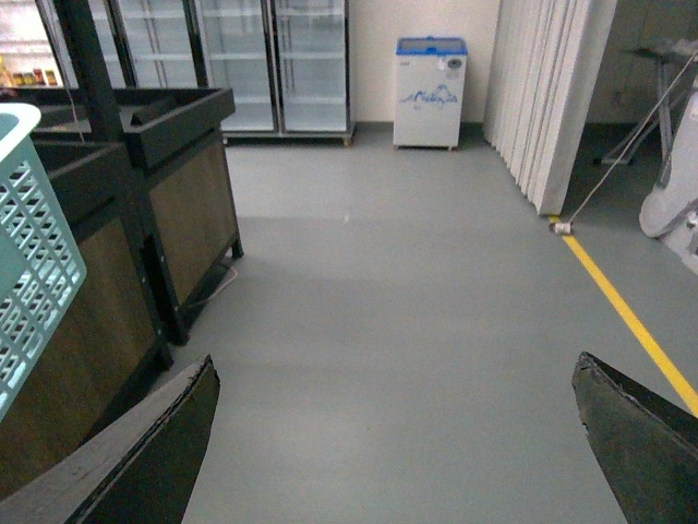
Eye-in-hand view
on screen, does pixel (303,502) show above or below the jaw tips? below
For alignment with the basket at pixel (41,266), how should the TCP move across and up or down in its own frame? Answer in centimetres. left by 27.4 cm; down by 11.6 cm
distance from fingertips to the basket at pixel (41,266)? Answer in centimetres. 38.6 cm
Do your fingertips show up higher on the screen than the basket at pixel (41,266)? no
